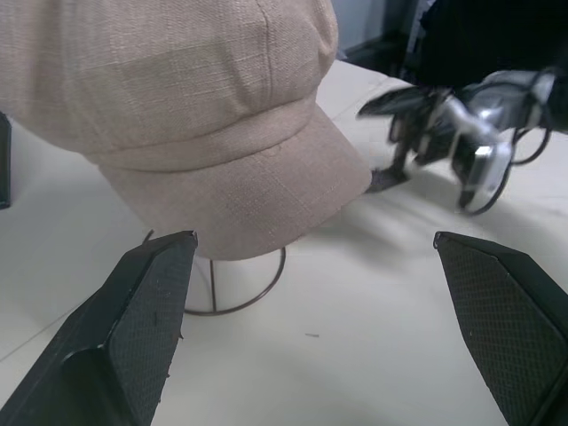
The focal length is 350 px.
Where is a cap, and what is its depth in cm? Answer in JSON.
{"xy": [195, 115], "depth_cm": 15.4}
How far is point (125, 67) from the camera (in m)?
0.14
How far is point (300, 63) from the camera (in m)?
0.16
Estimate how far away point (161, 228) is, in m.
0.20
